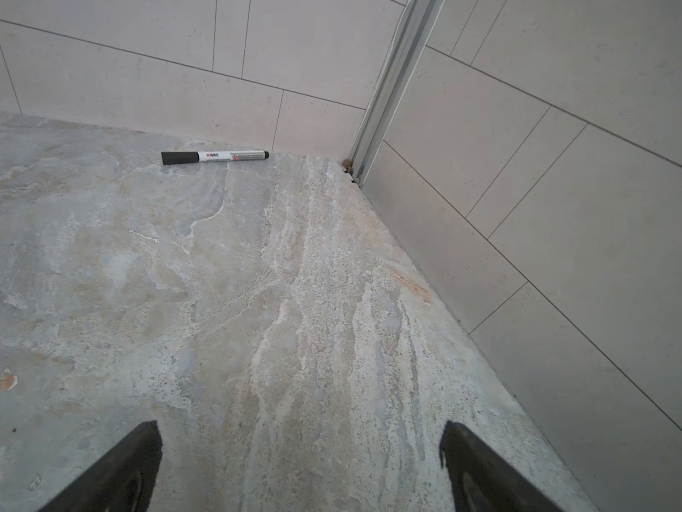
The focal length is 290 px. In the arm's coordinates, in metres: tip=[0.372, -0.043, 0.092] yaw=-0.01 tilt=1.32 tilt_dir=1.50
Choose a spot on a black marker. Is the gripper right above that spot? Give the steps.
Black marker: pixel (215, 156)
Where the gripper would land: (259, 502)
Error right in the picture ≈ -0.096 m
Error up in the picture ≈ 0.334 m
Picture right, in the arm's axes = (cos(yaw), sin(yaw)) = (cos(-0.01), sin(-0.01)) = (1.000, -0.010)
Picture up, in the arm's axes = (-sin(yaw), cos(yaw)) = (0.010, 1.000)
Move = error right × picture right + error up × picture up = -0.096 × (1.000, -0.010) + 0.334 × (0.010, 1.000) = (-0.093, 0.335) m
Target = tip + move = (0.372, -0.043) + (-0.093, 0.335) = (0.279, 0.292) m
Length of the move = √((-0.093)² + 0.335²) = 0.348 m
Lined up (within 0.02 m)? 0.348 ≥ 0.02, so no
